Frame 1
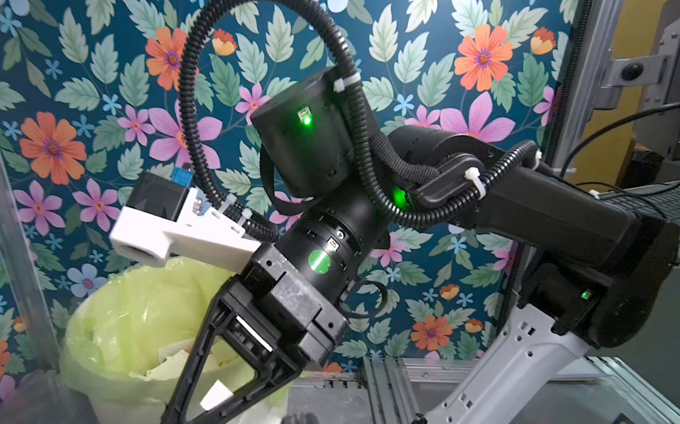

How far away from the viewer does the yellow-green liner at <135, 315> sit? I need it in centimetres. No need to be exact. 44
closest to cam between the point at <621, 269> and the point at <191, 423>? point at <191, 423>
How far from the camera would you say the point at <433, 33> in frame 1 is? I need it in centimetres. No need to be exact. 57
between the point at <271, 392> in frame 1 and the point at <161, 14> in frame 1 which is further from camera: point at <161, 14> in frame 1
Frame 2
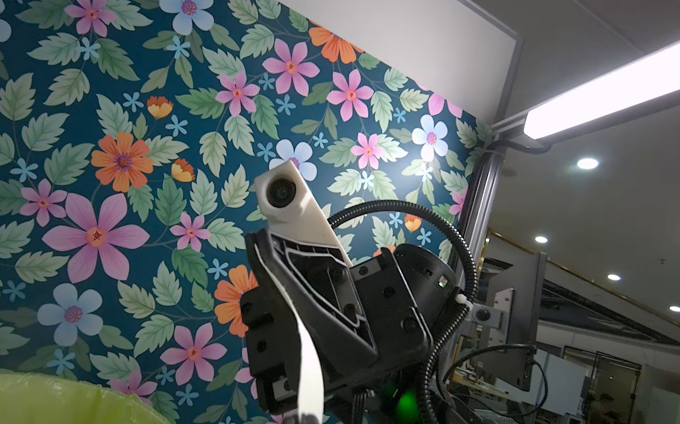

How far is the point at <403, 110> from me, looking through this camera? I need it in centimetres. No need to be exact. 72
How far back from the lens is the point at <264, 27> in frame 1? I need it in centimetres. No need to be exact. 55
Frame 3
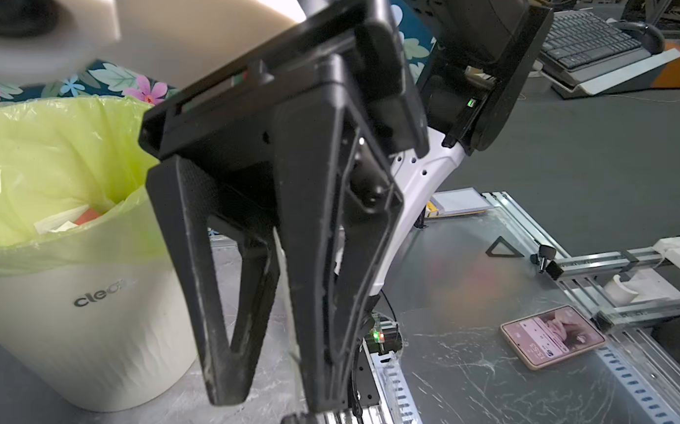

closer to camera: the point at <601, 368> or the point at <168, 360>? point at <168, 360>
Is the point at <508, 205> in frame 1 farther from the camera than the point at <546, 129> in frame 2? No.
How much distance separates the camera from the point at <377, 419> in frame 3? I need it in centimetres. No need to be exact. 44
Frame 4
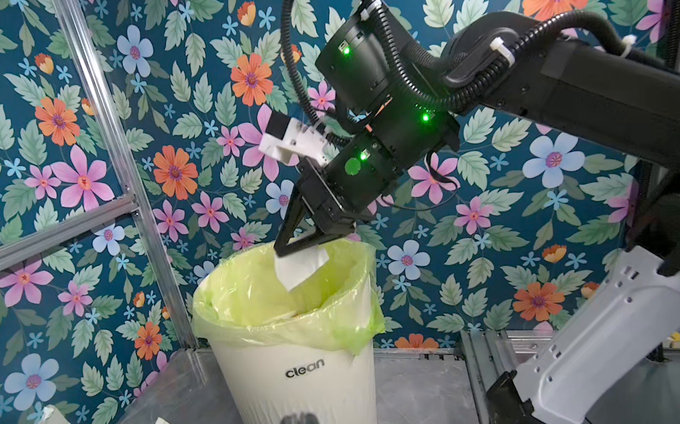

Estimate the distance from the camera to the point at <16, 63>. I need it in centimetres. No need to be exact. 57
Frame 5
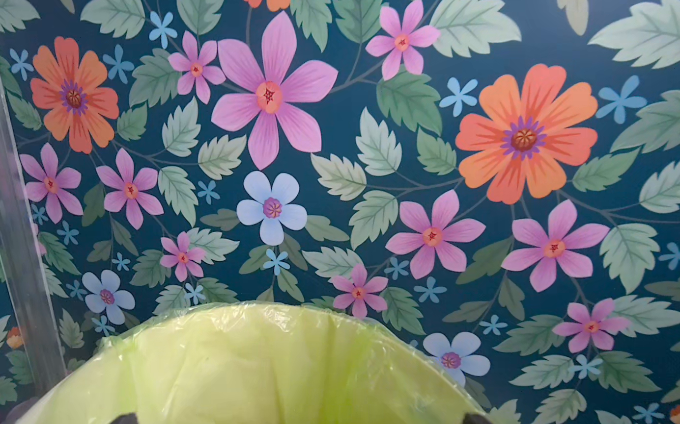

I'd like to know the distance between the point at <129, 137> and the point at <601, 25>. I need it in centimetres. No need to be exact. 49
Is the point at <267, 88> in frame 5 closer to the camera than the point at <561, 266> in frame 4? Yes.
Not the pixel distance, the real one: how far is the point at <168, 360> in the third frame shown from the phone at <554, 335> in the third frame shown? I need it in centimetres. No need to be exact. 62
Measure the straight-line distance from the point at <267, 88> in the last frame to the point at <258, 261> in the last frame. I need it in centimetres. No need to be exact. 20
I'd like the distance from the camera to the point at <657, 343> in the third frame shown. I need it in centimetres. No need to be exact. 62
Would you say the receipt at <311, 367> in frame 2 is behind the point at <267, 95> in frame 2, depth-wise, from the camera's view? No.
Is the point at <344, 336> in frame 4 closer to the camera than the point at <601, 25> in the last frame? No.
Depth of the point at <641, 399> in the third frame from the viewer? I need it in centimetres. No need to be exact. 53
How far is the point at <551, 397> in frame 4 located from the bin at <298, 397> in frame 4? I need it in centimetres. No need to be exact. 28
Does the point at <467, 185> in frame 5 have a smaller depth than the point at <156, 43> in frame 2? Yes.
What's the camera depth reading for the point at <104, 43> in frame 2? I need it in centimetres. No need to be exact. 52
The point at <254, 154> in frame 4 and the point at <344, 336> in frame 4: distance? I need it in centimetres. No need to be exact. 45
